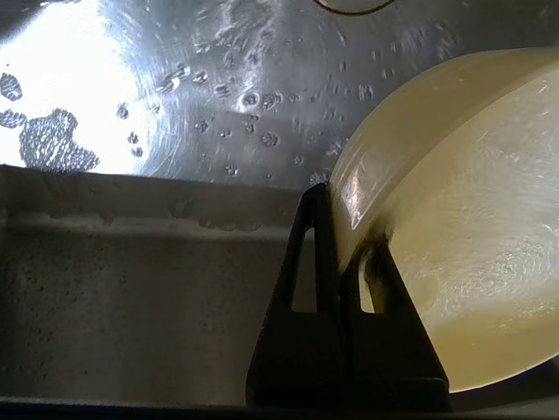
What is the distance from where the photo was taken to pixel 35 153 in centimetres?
30.3

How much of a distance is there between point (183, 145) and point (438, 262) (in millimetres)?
250

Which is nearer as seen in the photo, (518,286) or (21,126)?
(518,286)

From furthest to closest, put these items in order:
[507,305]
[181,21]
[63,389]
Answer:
[181,21] → [63,389] → [507,305]

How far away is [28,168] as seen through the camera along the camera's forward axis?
1.000 ft

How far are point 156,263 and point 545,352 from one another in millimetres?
279

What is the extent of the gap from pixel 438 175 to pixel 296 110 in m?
0.23

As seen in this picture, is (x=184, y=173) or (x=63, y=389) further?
(x=184, y=173)

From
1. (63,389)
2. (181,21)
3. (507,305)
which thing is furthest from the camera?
(181,21)

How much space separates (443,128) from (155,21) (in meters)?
0.27

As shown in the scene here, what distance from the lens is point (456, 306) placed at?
0.523 feet

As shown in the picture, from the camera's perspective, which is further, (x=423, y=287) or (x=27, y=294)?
(x=27, y=294)

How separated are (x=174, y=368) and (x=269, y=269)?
0.440 feet

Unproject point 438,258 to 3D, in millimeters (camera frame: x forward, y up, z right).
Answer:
(161, -21, 69)

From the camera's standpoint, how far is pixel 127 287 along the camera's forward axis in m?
0.30

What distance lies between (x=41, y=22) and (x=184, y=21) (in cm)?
9.8

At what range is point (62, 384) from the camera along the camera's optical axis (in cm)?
22.8

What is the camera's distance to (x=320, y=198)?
0.13 metres

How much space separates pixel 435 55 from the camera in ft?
1.24

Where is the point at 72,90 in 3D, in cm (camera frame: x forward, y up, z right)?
(29.4, 9.1, -15.8)

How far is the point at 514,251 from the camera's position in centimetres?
15.7

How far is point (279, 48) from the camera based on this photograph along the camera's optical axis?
1.082 feet

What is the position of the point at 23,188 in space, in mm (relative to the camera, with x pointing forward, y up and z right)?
(308, 17, -204)
